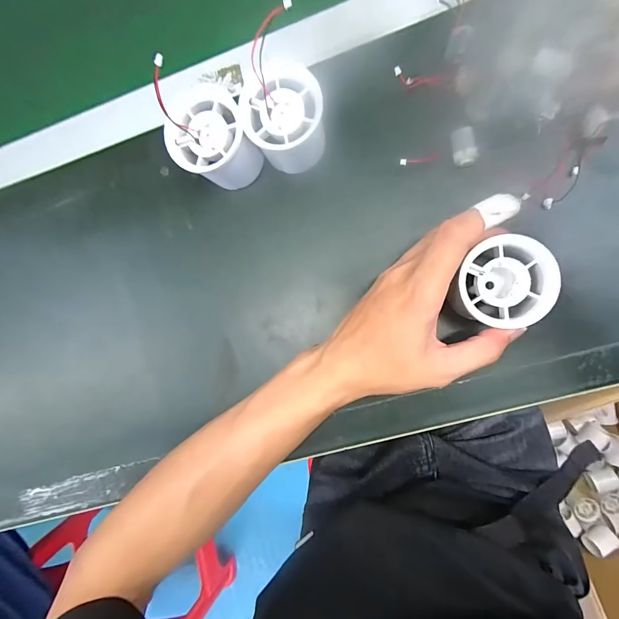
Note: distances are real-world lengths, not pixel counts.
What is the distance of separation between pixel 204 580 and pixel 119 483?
0.849 m

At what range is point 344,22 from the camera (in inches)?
11.22

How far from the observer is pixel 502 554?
31.8 centimetres

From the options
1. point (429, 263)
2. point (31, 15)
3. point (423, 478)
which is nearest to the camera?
point (429, 263)

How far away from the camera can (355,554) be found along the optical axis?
324mm

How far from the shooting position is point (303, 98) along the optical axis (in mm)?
239

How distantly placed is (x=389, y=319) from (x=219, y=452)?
147 mm

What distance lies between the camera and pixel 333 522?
0.358 meters

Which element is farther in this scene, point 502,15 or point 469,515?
point 469,515

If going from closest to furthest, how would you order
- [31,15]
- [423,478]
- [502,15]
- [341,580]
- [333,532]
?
[502,15] → [341,580] → [333,532] → [423,478] → [31,15]

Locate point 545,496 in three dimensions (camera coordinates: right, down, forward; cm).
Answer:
(25.4, 20.2, 37.5)

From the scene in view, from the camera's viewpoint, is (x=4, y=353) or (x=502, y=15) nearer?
(x=502, y=15)

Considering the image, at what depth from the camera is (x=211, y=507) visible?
0.239 meters

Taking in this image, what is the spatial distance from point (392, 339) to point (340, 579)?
0.789 ft

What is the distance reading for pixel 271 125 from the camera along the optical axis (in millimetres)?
244

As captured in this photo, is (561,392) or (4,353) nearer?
(561,392)

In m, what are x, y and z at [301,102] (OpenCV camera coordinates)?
(-0.006, -0.142, 0.240)

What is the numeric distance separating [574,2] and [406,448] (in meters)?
0.398

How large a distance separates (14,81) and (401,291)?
1164 millimetres

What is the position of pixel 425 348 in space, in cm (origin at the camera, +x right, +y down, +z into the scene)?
(7.0, 2.3, 21.1)

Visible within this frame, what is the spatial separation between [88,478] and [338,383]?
25.0 centimetres

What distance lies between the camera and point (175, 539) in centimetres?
23.8

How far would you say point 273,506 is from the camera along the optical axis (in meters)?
1.194
